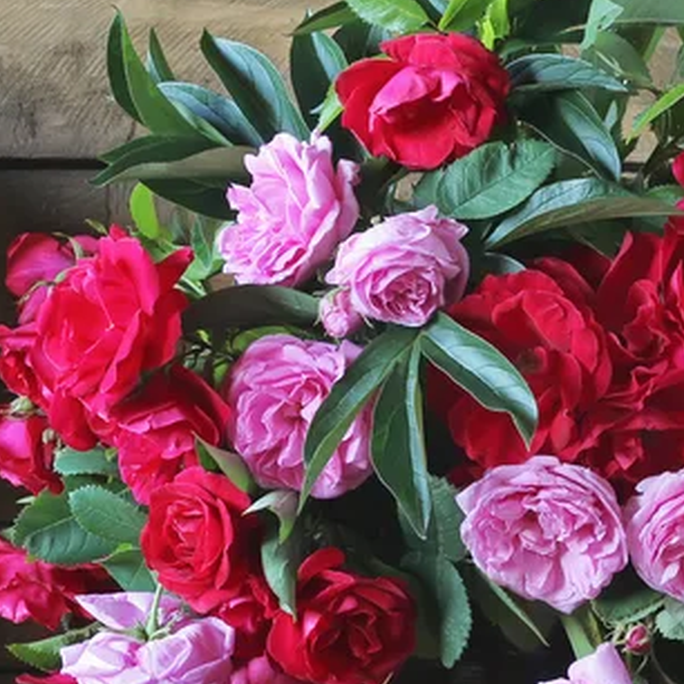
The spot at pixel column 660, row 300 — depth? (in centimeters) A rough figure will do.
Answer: 110 centimeters from the camera.
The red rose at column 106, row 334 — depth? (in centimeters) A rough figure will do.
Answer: 108 centimeters from the camera.
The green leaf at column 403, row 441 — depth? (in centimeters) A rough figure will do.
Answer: 109 centimeters from the camera.
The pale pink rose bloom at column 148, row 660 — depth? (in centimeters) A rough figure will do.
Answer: 111 centimeters from the camera.
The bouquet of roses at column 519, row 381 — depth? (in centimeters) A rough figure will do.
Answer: 106 centimeters from the camera.
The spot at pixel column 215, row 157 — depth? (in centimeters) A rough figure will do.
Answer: 115 centimeters from the camera.
